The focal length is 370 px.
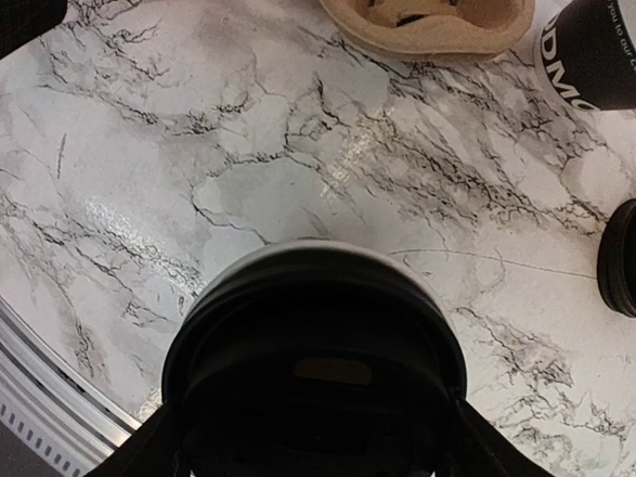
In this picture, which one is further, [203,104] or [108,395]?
[108,395]

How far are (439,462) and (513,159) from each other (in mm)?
183

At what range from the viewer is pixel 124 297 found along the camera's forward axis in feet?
0.685

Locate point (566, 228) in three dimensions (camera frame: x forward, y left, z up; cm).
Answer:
(21.3, -16.7, 0.6)

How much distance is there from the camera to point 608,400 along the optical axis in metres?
0.238

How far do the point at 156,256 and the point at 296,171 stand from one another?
96 millimetres

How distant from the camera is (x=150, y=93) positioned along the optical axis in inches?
7.56

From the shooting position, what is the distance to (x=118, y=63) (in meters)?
0.188

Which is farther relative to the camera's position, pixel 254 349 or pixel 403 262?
pixel 403 262

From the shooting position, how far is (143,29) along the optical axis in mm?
186

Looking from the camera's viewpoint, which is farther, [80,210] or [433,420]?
[80,210]

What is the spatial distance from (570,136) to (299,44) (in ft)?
0.606

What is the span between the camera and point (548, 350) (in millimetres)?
226

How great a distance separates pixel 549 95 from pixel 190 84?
22.6cm

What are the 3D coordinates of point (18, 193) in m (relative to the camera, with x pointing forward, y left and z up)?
(0.196, 0.203, 0.029)

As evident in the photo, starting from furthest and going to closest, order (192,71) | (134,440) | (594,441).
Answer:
(594,441), (192,71), (134,440)

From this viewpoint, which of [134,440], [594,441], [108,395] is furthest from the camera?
[594,441]

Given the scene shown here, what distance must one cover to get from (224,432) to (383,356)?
4.1 cm

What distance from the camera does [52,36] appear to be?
7.16 inches

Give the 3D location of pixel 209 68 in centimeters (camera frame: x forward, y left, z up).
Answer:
(19.2, 6.1, 9.6)

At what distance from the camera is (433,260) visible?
21.2cm

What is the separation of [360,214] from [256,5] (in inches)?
5.39

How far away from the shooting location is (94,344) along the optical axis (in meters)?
0.213
